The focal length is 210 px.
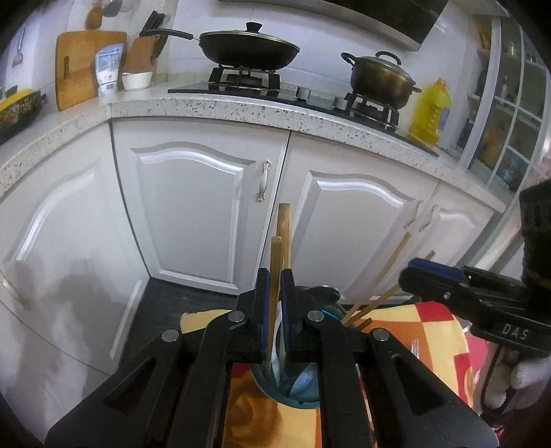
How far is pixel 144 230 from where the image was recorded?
61.6 cm

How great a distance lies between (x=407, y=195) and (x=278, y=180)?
1.176 feet

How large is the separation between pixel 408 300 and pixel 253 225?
0.773 metres

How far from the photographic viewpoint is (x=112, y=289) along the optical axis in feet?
1.654

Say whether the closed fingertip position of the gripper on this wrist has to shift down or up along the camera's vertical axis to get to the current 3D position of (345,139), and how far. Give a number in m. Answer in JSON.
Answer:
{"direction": "up", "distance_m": 0.211}

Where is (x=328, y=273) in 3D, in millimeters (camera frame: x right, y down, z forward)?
(197, 169, 721)

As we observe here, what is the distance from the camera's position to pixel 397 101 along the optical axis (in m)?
0.523

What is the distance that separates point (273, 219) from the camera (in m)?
0.566

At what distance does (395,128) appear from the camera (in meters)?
0.582

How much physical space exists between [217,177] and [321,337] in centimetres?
47.2

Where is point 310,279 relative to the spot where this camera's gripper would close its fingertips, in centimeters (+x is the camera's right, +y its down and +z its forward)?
(13.7, 16.1, 61.5)

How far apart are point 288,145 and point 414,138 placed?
1.567ft

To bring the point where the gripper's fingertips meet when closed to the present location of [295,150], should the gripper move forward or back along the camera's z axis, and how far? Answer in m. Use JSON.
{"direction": "forward", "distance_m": 0.309}

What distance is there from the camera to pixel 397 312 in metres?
0.359

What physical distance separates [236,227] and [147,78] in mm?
599

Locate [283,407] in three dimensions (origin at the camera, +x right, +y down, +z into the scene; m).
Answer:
(0.015, 0.251, 0.212)

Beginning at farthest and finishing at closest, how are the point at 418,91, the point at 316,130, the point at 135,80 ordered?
the point at 418,91, the point at 135,80, the point at 316,130

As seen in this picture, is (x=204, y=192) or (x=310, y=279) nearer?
(x=204, y=192)

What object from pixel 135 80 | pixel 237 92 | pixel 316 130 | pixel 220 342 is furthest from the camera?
pixel 135 80

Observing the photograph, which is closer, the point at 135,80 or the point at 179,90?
the point at 179,90

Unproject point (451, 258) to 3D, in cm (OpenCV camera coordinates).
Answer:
(78.8, 14.4, 67.9)

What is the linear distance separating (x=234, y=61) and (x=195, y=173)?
359 mm

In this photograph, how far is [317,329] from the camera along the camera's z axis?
0.236 ft

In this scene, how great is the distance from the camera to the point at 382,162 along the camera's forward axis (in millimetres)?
440

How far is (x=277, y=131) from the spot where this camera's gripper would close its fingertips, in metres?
0.361

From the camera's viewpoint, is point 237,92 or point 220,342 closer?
point 220,342

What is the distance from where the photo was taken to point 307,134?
0.415m
